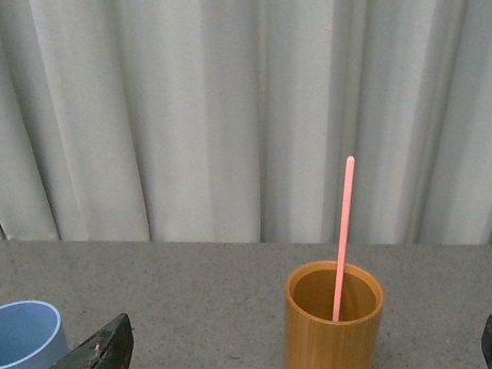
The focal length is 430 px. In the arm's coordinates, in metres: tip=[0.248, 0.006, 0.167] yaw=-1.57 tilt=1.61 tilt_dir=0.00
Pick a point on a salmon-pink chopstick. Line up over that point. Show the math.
Salmon-pink chopstick: at (351, 159)
Spot straight below the gripper: below the image
Gap right in the image ≈ 0.064 m
Gap up in the image ≈ 0.284 m
Image right, in the arm's axes = (cos(yaw), sin(yaw)) = (cos(-1.57), sin(-1.57)) = (0.001, -1.000)
Image up, in the arm's axes = (-sin(yaw), cos(yaw)) = (1.000, 0.001)
Move = gap right · image right + gap up · image up = 0.064 · (0.001, -1.000) + 0.284 · (1.000, 0.001) = (0.284, -0.064) m
New position = tip + move = (0.248, 0.006) + (0.284, -0.064) = (0.532, -0.058) m
Distance to move = √(0.284² + (-0.064)²) = 0.291 m
Lined up to begin with (within 0.02 m)? 0.291 ≥ 0.02, so no
